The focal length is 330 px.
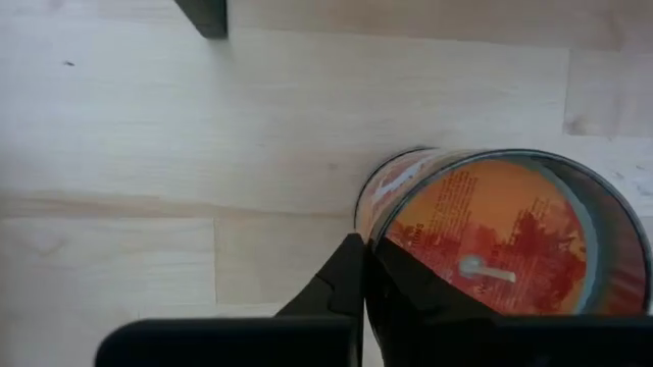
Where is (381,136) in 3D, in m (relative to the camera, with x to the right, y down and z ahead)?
(0.027, -0.027, 0.173)

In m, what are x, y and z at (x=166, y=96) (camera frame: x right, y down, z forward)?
(-0.078, -0.044, 0.157)

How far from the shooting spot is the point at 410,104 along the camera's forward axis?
17.2 cm

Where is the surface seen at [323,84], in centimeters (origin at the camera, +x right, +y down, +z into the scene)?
(-0.3, -5.2, 16.5)

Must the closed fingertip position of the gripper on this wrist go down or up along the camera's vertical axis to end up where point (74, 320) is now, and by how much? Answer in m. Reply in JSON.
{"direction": "down", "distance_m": 0.049}

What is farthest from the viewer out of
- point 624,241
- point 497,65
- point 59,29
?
point 497,65

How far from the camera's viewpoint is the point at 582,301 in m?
0.103

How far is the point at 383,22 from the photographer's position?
6.48 inches

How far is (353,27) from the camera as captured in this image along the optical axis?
0.163m

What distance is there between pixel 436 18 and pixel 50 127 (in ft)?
0.638

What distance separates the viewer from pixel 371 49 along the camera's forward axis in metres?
0.166

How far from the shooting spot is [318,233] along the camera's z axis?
0.176 meters

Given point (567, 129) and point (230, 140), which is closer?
point (230, 140)

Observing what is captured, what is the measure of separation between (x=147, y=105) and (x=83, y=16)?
4.6cm

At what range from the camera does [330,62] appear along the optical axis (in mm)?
164

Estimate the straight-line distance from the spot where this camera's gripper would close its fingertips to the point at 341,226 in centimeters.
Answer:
6.8

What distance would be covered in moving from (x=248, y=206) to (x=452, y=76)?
0.413 ft

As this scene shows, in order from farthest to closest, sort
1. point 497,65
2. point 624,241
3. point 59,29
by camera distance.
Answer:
point 497,65 → point 59,29 → point 624,241

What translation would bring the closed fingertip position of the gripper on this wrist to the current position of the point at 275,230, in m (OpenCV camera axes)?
(-0.038, 0.004, 0.064)

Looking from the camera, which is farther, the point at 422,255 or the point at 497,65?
the point at 497,65

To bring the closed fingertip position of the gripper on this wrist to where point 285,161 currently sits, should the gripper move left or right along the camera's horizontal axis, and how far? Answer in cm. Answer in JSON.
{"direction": "left", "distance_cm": 3.2}

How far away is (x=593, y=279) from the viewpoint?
10.4 cm

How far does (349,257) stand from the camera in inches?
3.35

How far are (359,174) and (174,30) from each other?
113 millimetres

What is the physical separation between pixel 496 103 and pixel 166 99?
17.0 centimetres

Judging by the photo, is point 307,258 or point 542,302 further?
point 307,258

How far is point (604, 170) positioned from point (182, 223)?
23.9 centimetres
